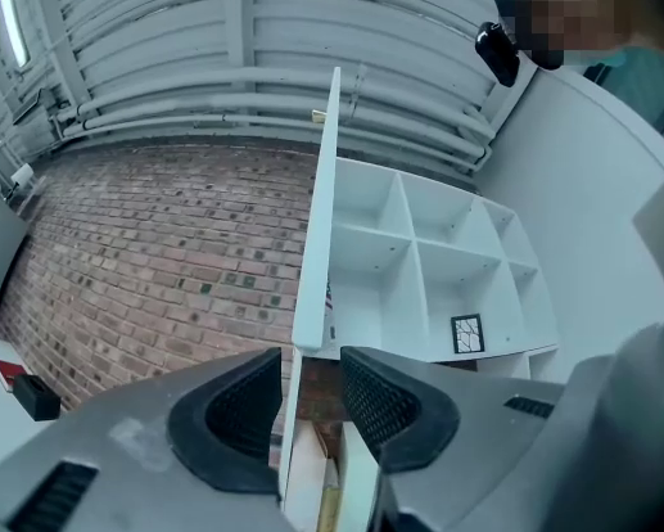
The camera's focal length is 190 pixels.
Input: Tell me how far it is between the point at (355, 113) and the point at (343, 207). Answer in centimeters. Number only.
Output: 66.6
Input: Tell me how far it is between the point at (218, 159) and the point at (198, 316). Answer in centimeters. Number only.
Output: 93.3
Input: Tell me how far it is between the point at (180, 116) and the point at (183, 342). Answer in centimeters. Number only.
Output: 143.8
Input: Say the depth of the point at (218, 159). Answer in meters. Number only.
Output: 0.957
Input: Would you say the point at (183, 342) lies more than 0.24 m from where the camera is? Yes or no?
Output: yes
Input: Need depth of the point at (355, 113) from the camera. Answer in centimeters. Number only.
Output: 96.7
